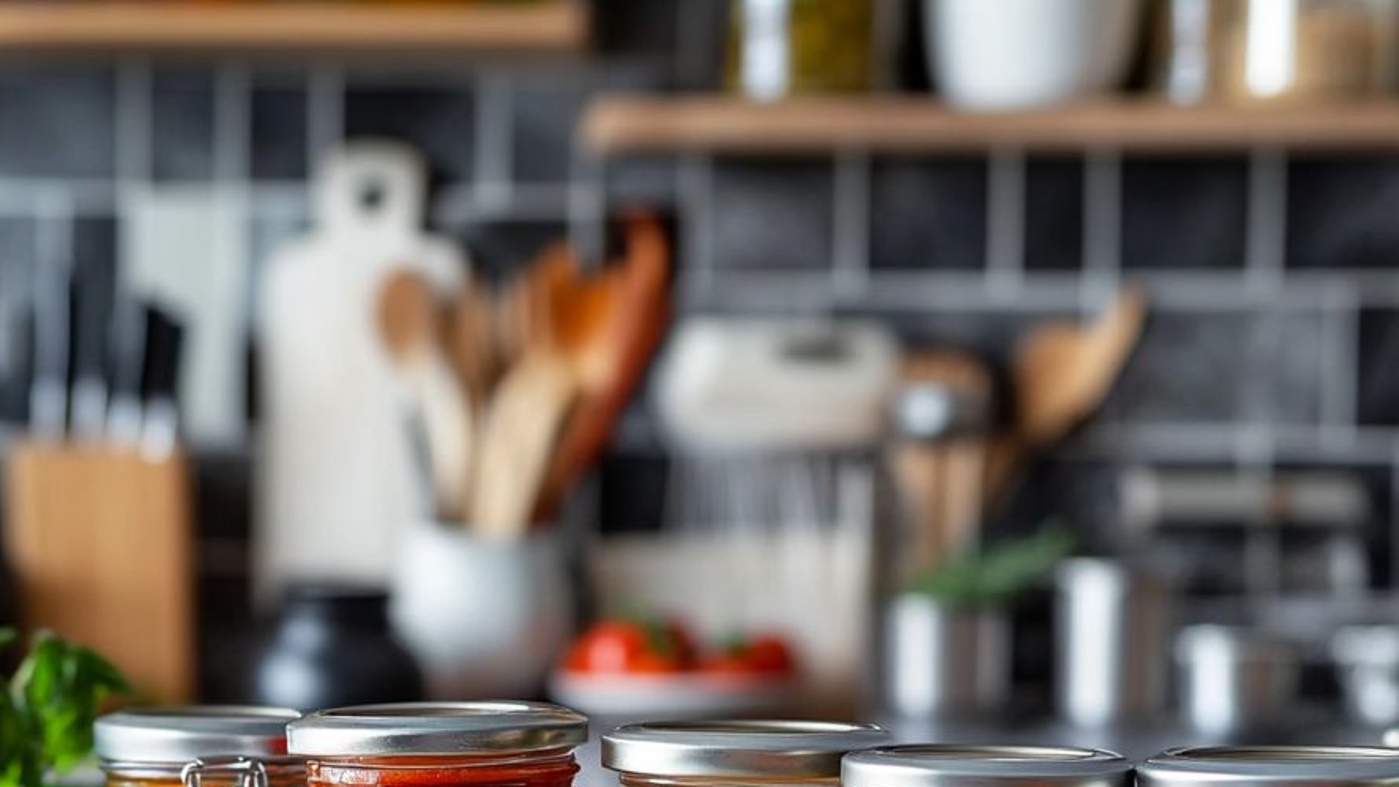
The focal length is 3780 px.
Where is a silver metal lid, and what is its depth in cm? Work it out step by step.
Location: (437, 729)
Opposite edges: (286, 734), (585, 726)
Span in pixels = sqrt((585 - 286)^2 + (734 - 726)^2) = 299 px
Actual span ≈ 8.3 cm
Distance = focal length * actual span / span in pixels = 3780 * 8.3 / 299 = 104.9 cm
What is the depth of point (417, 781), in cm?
104.3
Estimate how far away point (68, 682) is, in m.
1.23
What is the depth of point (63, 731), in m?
1.23
